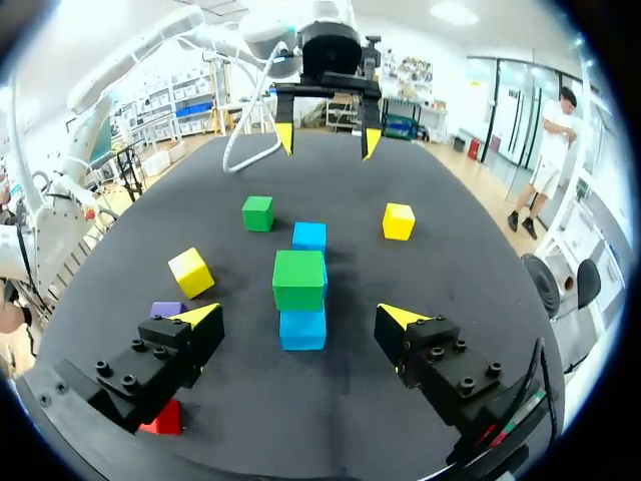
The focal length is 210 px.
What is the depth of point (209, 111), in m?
3.473
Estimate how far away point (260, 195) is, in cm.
30.8
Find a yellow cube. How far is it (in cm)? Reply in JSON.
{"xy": [190, 271], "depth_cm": 16.0}
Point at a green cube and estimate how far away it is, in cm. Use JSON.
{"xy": [298, 280], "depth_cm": 12.2}
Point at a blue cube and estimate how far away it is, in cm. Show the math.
Location: (310, 234)
Endpoints: (294, 235), (326, 238)
Size in the image = sqrt((326 - 294)^2 + (238 - 235)^2) = 32 px
Real size ≈ 2.9 cm
Depth = focal length * real size / size in the image = 210 * 2.9 / 32 = 19.0 cm
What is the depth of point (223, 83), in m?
3.226
